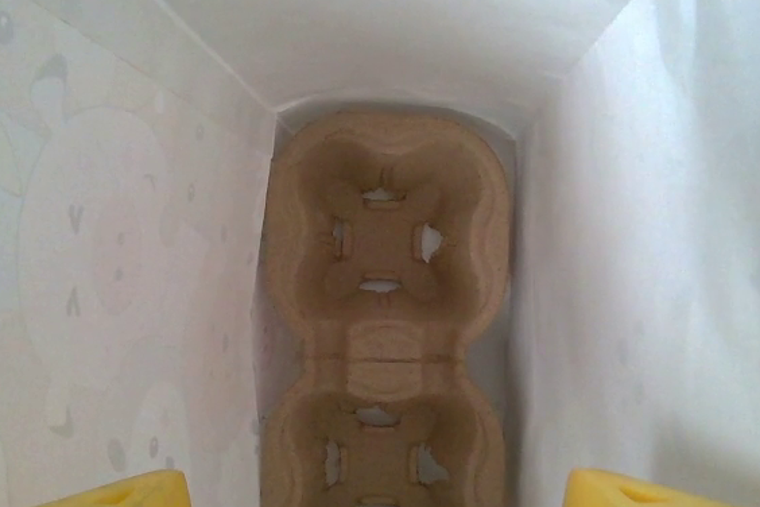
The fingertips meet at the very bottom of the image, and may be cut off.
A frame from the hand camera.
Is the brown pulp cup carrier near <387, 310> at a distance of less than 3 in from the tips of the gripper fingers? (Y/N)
N
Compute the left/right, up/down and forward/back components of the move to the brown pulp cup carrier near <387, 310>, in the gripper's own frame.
0.2 in to the right / 1.6 in down / 5.8 in forward
